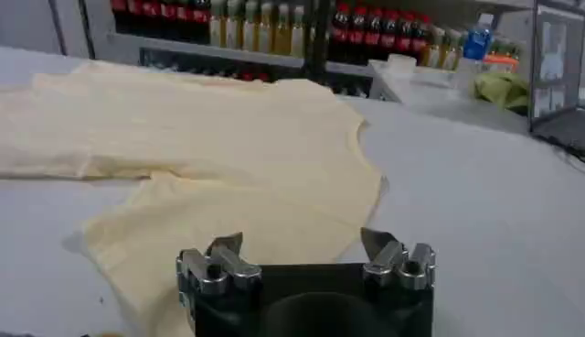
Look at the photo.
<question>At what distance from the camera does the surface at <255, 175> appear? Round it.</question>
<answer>14 inches</answer>
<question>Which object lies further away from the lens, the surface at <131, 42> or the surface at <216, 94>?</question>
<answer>The surface at <131, 42></answer>
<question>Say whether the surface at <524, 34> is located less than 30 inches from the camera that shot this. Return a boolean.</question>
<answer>False</answer>
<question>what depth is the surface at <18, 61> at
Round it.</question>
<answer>24 inches</answer>
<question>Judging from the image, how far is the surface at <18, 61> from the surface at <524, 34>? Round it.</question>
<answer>74 inches</answer>
